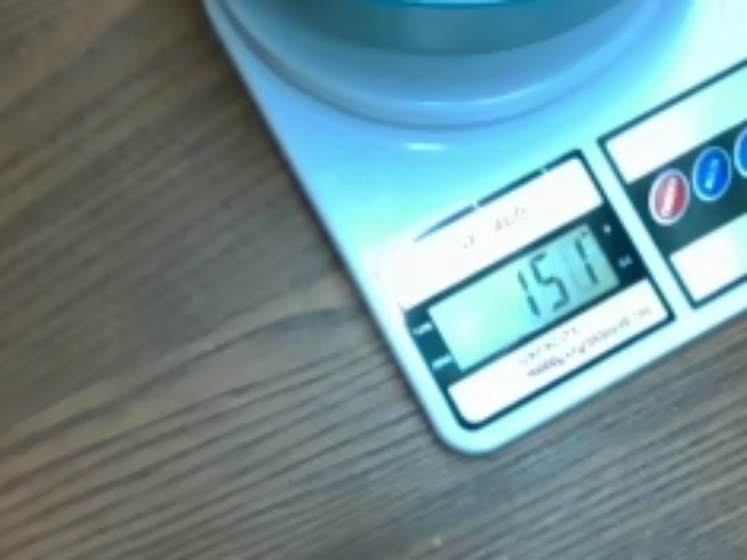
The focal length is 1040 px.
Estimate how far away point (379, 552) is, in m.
0.295
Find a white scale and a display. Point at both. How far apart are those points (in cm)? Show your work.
White scale: at (586, 186), depth ≈ 29.5 cm
Display: at (551, 281), depth ≈ 29.2 cm
Offset across the image ≈ 2.9 cm
Depth offset = 29.5 − 29.2 = 0.3 cm
Total distance = √(offset across the image² + depth offset²) = √(2.9² + 0.3²) = 2.9 cm
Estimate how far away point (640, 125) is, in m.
0.297
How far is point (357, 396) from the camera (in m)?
0.304
